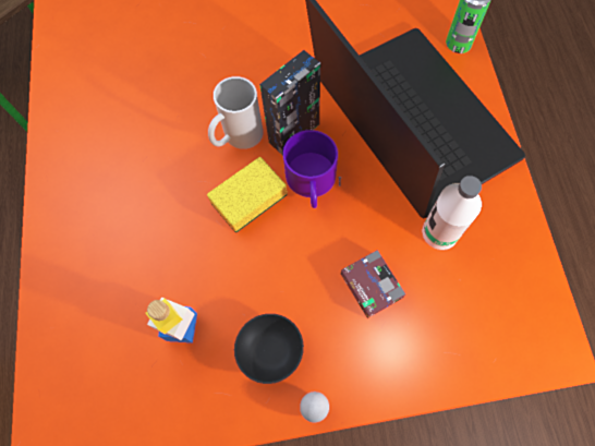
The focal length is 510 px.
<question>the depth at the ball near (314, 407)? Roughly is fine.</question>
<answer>roughly 28 inches</answer>
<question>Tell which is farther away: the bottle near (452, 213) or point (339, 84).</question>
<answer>point (339, 84)</answer>
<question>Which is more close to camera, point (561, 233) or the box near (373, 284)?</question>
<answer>the box near (373, 284)</answer>
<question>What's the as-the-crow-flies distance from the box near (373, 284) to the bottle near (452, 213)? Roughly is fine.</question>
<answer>roughly 7 inches</answer>
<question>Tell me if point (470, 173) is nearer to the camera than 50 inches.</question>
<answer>yes</answer>
